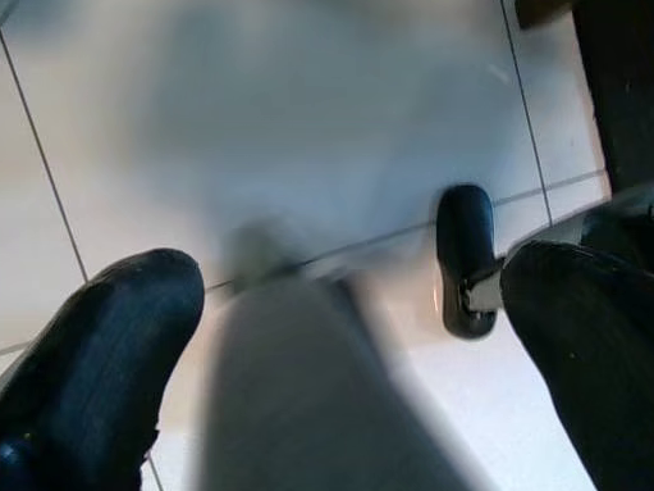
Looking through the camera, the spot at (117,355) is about 3 inches away.
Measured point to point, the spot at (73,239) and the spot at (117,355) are 22 inches apart.
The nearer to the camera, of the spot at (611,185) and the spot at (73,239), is the spot at (73,239).
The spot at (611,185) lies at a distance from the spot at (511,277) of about 25 inches.
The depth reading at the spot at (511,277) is 4 inches.
